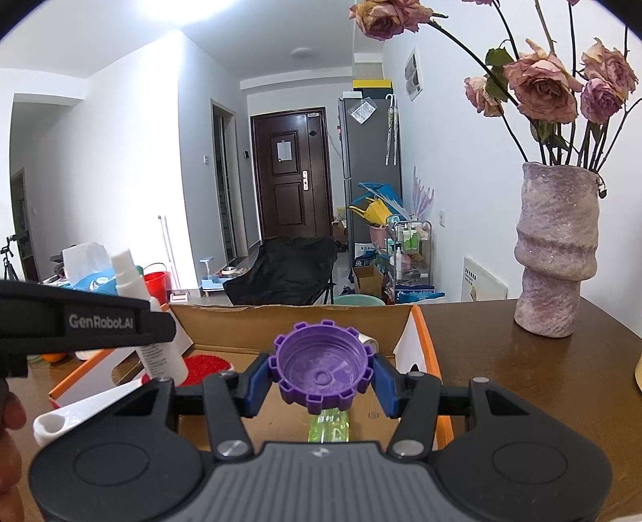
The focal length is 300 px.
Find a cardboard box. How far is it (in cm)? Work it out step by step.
Position in the image: (368, 280)
Edge pixels: (355, 283), (383, 280)
Span in pixels = √((383 − 355)² + (283 − 280)²) = 28 px
Actual span ≈ 20.5 cm
Depth = focal length × actual span / span in pixels = 300 × 20.5 / 28 = 219.6 cm
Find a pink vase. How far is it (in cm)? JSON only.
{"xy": [556, 247], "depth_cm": 29.5}
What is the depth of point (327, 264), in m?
1.57
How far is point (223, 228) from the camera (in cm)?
339.9
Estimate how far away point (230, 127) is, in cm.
352.6
